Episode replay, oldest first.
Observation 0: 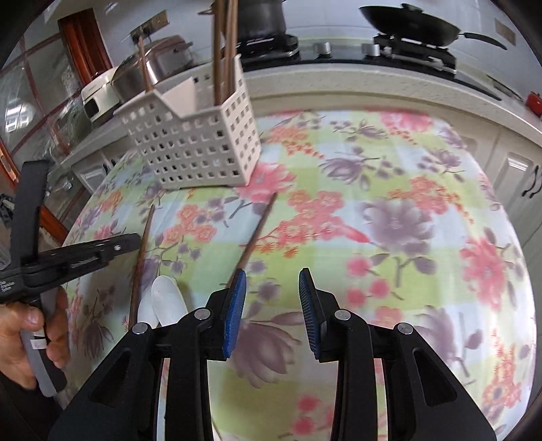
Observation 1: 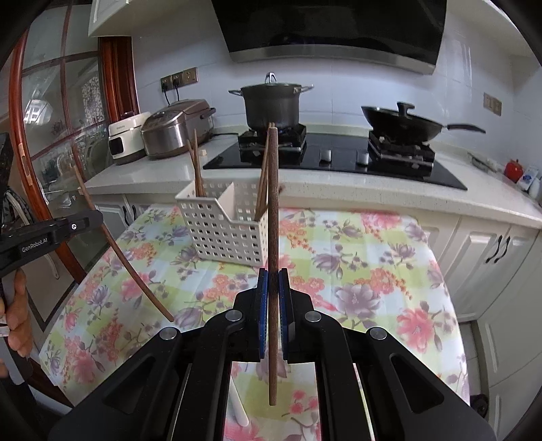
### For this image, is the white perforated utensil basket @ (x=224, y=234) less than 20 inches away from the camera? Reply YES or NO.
YES

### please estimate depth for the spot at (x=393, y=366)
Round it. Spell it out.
two inches

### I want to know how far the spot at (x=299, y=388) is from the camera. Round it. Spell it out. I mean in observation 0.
five inches

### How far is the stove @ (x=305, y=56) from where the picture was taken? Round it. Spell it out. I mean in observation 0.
fourteen inches

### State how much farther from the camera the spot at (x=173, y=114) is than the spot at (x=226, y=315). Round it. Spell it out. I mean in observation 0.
four inches

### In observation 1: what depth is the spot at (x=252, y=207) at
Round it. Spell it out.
sixteen inches

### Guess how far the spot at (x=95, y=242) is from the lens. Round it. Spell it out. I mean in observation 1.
fifty-nine inches

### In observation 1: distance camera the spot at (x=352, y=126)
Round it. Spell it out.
thirty-four inches

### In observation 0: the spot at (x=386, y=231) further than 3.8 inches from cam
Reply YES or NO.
YES

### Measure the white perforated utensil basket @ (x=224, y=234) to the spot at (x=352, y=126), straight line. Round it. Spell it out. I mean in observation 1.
thirty-three inches

